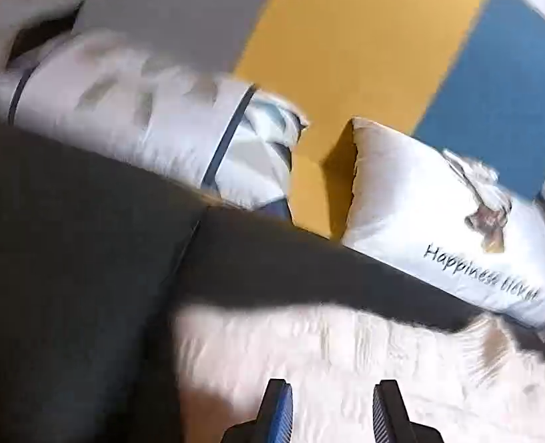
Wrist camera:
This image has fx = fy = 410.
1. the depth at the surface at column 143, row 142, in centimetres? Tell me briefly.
Close to 53.4 cm.
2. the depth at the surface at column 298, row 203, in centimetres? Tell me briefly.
Close to 67.3 cm.
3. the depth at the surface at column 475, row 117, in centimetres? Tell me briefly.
Close to 78.0 cm.
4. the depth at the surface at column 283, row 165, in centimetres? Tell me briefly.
Close to 57.4 cm.
